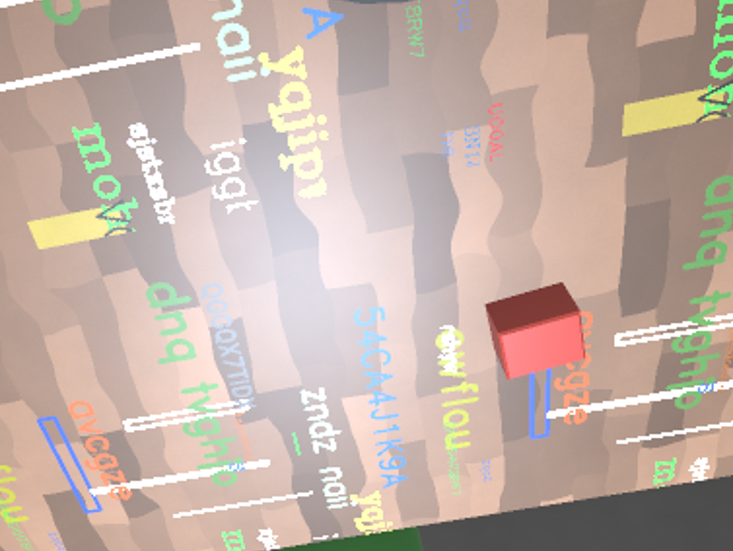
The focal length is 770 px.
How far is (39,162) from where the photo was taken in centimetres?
28.3

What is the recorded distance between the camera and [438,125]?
0.978 ft

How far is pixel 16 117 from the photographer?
27.3 cm

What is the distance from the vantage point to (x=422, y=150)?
30.3 cm

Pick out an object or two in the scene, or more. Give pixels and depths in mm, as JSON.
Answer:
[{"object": "block", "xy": [535, 330], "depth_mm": 326}]

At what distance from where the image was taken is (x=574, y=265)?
1.119 feet

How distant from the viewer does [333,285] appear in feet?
1.082
